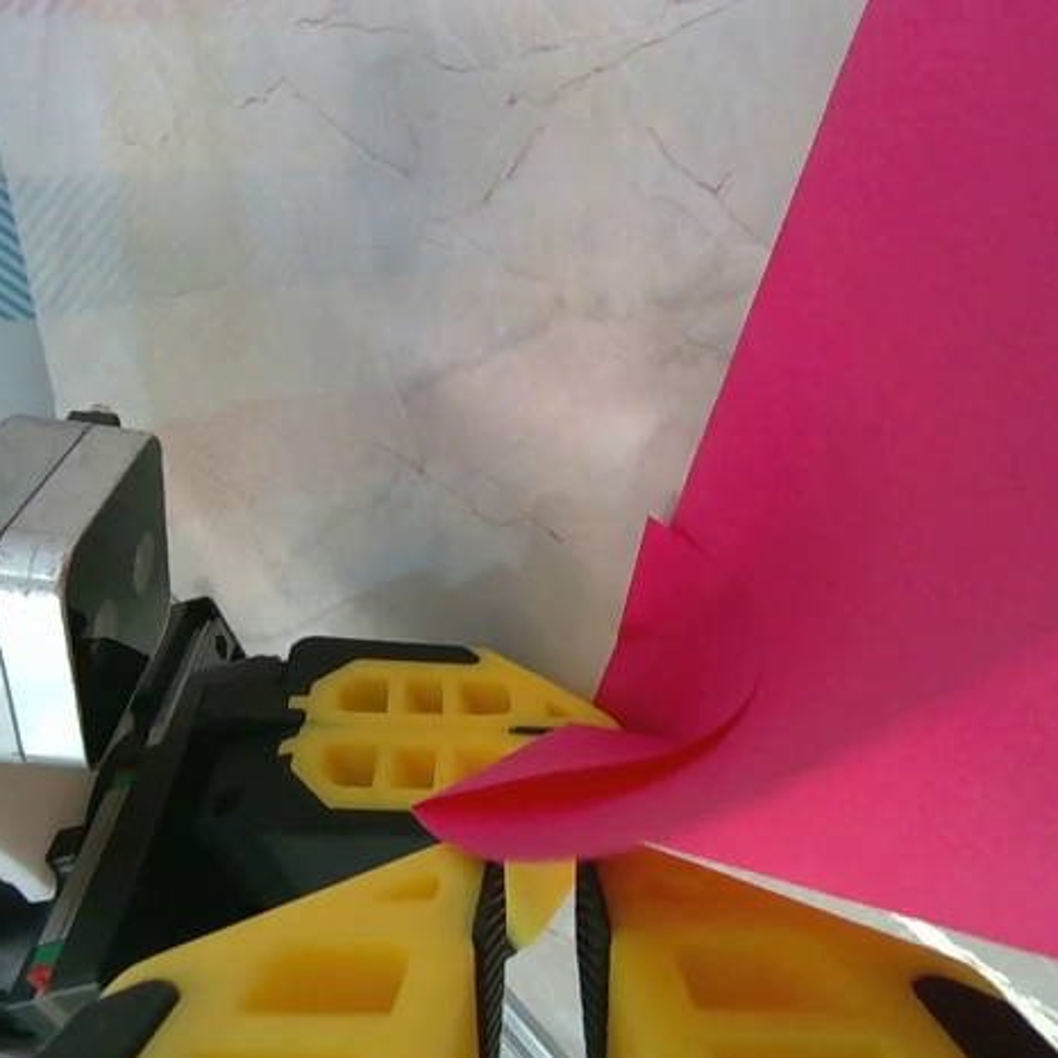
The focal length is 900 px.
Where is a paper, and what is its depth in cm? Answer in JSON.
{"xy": [977, 477], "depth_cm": 10.6}
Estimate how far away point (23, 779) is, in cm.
15.0
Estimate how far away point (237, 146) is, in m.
0.252
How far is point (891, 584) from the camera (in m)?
0.118
